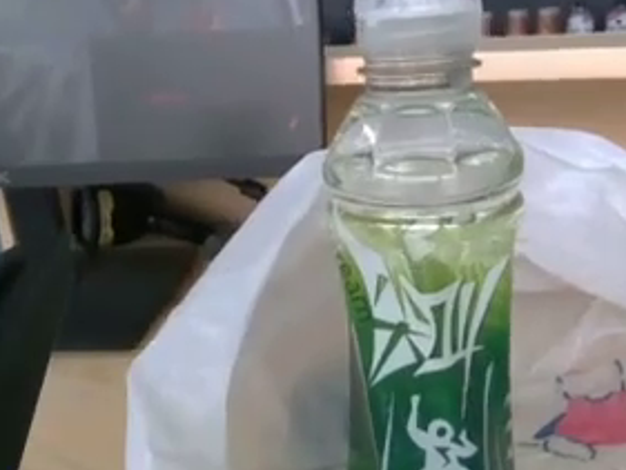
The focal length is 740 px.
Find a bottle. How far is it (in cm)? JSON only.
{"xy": [426, 154], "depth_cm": 21.9}
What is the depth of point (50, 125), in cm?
53.3
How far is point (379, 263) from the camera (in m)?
0.232
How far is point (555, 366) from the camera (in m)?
0.399
